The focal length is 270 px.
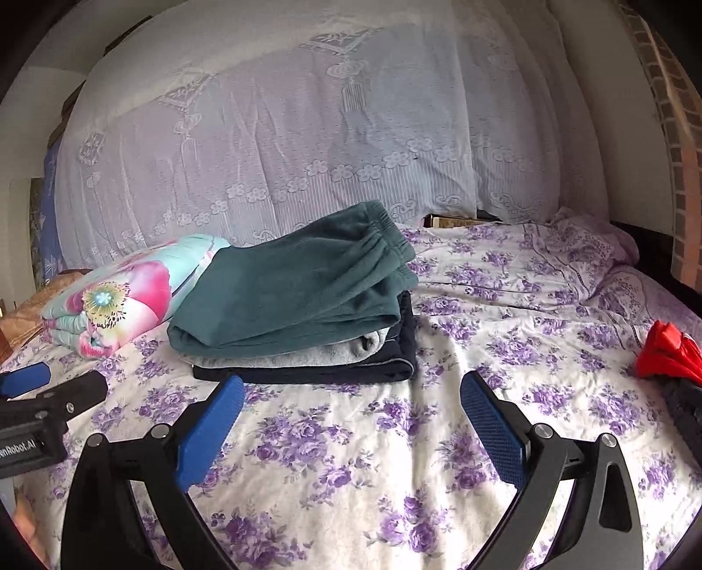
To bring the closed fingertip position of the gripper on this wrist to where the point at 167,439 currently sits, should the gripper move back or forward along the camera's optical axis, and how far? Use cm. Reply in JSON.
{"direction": "back", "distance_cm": 7.1}

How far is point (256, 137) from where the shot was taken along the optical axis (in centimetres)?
54.1

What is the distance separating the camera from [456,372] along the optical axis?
9.73 inches

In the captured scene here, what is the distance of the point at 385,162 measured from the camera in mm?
502

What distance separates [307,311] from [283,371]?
0.07 metres

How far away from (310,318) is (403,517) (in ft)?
0.56

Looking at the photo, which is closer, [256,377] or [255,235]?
[256,377]

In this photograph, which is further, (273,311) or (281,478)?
(273,311)

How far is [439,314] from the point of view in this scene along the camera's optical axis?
364 millimetres

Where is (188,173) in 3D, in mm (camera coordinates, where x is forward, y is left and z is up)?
(569, 441, 335)

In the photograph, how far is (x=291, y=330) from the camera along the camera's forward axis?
240 millimetres

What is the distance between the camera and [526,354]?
26.4 centimetres

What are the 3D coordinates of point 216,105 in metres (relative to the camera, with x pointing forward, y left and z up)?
(0.505, 0.360, 0.509)

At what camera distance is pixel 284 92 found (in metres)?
0.50

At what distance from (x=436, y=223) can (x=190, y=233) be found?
2.062 feet

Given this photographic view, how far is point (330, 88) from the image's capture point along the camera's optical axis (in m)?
0.48

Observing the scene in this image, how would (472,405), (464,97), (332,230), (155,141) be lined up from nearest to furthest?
(472,405) < (332,230) < (464,97) < (155,141)

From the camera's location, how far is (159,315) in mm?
391

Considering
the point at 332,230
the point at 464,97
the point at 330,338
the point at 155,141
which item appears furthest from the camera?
the point at 155,141

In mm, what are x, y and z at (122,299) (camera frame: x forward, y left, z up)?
(313, 366, -1)

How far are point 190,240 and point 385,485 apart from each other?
2.065ft

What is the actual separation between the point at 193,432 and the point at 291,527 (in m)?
0.10

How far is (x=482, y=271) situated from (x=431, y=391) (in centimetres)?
26.9

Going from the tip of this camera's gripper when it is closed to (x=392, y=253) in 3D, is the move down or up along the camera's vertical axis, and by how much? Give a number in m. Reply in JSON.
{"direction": "up", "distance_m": 0.074}

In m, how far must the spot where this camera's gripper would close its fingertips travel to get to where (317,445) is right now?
0.09

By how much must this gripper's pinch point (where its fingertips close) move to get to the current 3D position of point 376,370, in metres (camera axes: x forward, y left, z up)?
(0.128, -0.022, -0.033)
